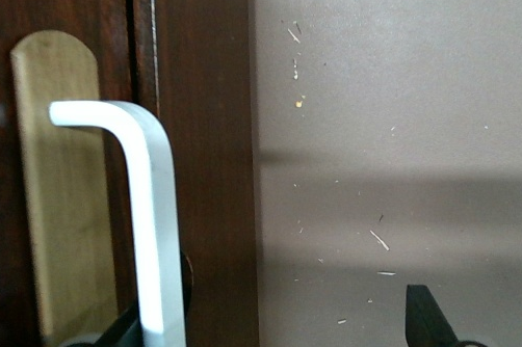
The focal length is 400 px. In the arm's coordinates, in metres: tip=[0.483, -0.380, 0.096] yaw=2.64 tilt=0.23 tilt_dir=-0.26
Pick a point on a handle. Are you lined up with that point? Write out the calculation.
Handle: at (148, 235)
Where the gripper would land: (332, 216)
Error right in the image ~ -0.024 m
Error up in the image ~ 0.044 m (as if seen from straight overhead; perspective puts the point's pixel below the landing spot)
Image right, in the arm's axes = (cos(yaw), sin(yaw)) = (cos(2.64), sin(2.64)) = (-0.877, 0.481)
Image up, in the arm's axes = (-sin(yaw), cos(yaw)) = (-0.481, -0.877)
Move = error right * image right + error up * image up = -0.024 * (-0.877, 0.481) + 0.044 * (-0.481, -0.877) = (0.000, -0.050) m
Target = tip + move = (0.483, -0.380) + (0.000, -0.050) = (0.483, -0.430) m
Length of the move = sqrt(0.000**2 + (-0.050)**2) = 0.050 m
Lined up (within 0.02 m)? 0.050 >= 0.02, so no
